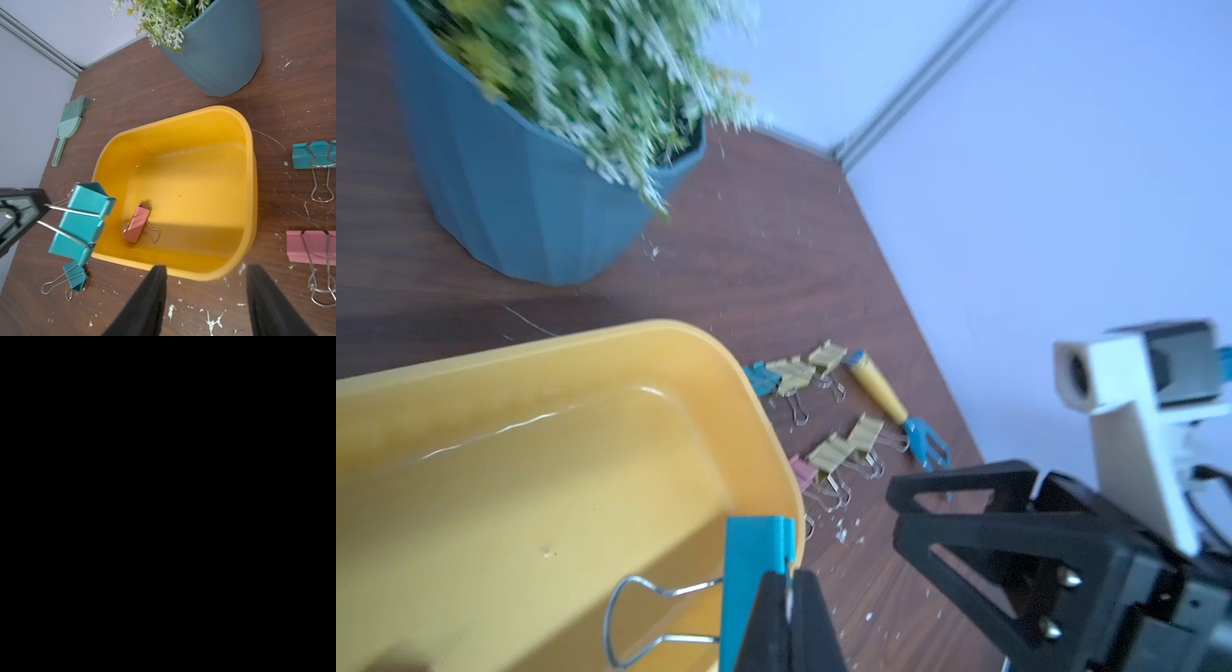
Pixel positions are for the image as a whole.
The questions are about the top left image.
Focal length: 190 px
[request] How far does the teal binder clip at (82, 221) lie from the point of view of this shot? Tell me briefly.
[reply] 5.7 in.
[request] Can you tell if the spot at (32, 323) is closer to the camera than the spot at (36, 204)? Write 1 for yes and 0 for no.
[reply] 0
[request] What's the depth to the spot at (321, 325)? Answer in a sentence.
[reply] Its depth is about 5.6 in.
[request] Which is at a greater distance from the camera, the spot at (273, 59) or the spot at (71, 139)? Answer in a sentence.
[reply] The spot at (71, 139) is the farther one.
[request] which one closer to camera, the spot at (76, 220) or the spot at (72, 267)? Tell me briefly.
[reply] Going with the spot at (76, 220).
